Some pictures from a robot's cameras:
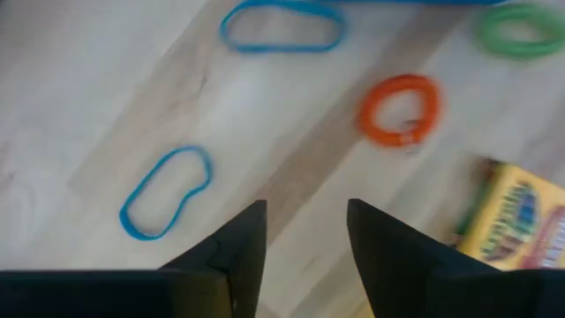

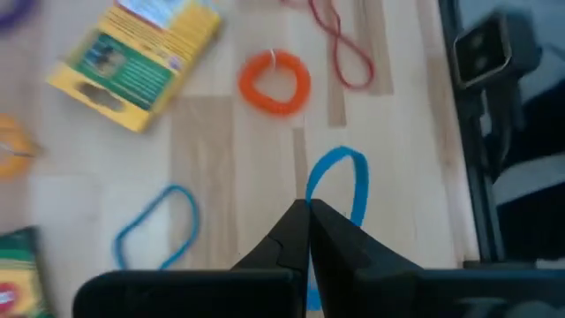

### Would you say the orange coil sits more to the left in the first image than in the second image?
no

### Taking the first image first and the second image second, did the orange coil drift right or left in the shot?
left

